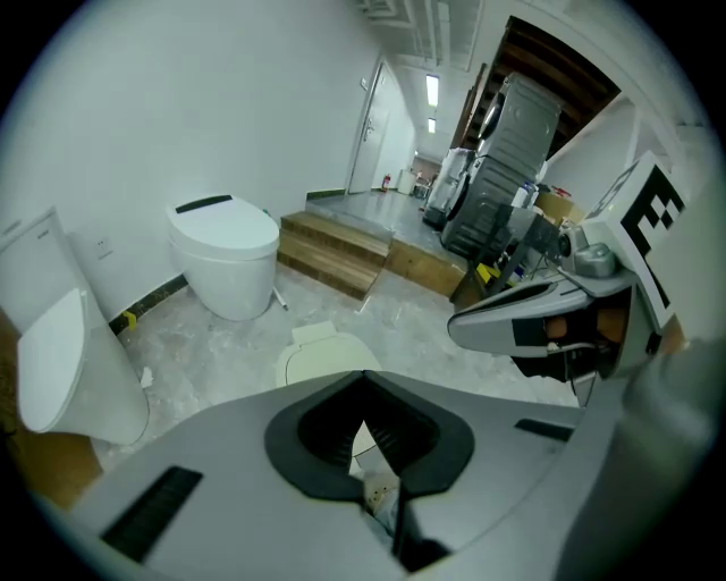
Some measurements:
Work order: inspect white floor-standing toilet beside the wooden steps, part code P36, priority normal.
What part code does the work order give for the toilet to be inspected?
The work order gives the part code P36.
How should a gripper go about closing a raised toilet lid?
Lower it slowly and gently
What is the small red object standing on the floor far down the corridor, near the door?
A fire extinguisher
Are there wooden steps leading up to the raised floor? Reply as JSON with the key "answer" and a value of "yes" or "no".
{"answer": "yes"}
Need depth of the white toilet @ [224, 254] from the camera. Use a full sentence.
Measured from the camera, the white toilet @ [224, 254] is 1.7 feet away.
